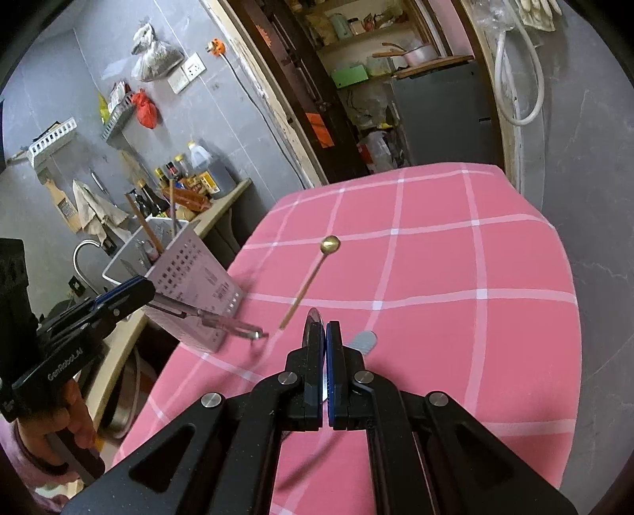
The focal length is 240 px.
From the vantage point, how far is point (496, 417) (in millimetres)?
103

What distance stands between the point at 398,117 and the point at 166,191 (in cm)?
104.2

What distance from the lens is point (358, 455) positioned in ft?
0.438

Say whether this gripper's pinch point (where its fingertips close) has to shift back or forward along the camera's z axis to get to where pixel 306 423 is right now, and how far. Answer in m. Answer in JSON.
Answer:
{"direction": "back", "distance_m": 0.065}

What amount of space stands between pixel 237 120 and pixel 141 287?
0.767 metres

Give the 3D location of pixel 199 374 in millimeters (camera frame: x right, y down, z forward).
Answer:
(-150, 135, 259)

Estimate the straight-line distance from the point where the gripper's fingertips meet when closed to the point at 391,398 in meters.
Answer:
0.067

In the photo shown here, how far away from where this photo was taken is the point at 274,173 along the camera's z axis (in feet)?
2.725

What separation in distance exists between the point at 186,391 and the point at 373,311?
24.4 centimetres

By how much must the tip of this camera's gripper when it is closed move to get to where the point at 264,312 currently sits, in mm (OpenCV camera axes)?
(-68, 20, 167)

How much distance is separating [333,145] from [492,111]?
1.012 m

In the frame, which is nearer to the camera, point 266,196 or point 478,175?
point 478,175

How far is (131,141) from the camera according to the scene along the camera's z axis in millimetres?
801

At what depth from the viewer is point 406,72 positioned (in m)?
0.768

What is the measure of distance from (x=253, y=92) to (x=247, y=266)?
0.607m

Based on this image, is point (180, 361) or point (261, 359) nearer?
point (261, 359)

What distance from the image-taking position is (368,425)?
0.214 ft

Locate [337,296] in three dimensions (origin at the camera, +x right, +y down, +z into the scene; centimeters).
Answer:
(2.1, 3.2, 26.2)

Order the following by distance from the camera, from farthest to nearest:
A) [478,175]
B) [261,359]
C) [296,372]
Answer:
1. [478,175]
2. [261,359]
3. [296,372]

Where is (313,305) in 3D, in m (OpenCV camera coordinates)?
(-0.006, 0.042, 0.270)

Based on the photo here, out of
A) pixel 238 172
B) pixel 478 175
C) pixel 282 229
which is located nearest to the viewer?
pixel 478 175

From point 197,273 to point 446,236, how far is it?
294 millimetres

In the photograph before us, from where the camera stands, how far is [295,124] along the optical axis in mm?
712

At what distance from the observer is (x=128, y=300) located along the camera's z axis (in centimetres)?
13.6

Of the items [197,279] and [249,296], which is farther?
[249,296]

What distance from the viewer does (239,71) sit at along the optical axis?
22.07 inches

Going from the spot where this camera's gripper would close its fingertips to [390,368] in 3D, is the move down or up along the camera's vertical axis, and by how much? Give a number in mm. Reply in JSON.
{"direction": "down", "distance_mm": 42}
